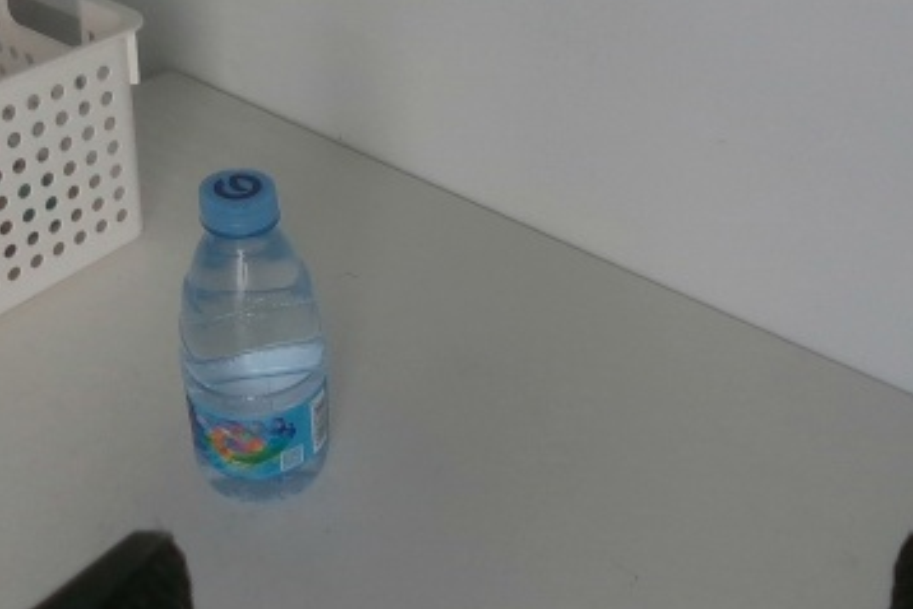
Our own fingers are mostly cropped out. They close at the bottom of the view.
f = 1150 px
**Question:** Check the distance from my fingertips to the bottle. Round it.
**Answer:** approx. 39 cm

